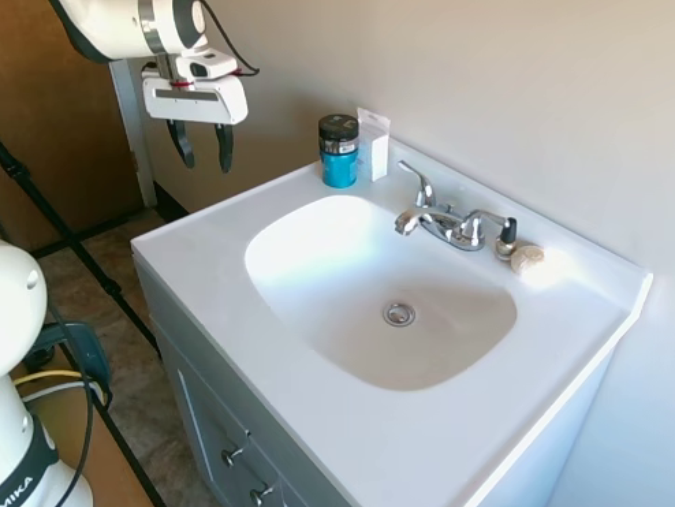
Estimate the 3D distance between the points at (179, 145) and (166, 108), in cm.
7.2
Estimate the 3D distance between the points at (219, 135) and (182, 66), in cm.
12.9
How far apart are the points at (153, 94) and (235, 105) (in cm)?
17.2
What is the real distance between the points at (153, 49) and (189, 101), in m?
0.145
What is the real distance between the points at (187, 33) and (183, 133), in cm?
24.5
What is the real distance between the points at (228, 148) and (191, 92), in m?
0.112
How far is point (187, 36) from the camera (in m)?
0.777
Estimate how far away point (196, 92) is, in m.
0.902
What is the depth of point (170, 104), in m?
0.937
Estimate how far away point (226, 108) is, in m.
0.881
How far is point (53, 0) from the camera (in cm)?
66.8
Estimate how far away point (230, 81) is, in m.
0.883
